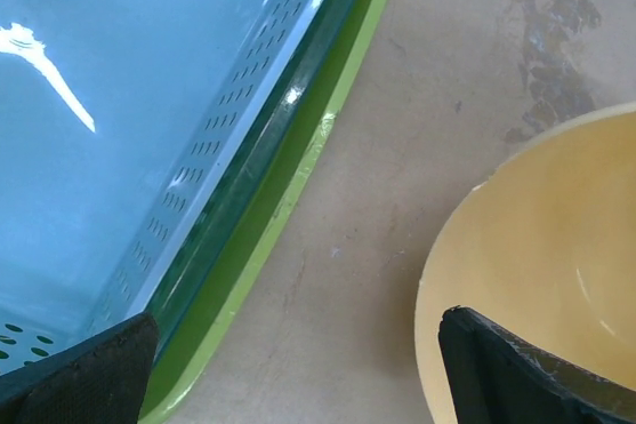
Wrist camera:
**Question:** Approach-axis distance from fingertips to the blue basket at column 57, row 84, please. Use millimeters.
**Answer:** Still 168 mm.

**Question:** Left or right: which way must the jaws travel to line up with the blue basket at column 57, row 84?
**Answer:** Should be left.

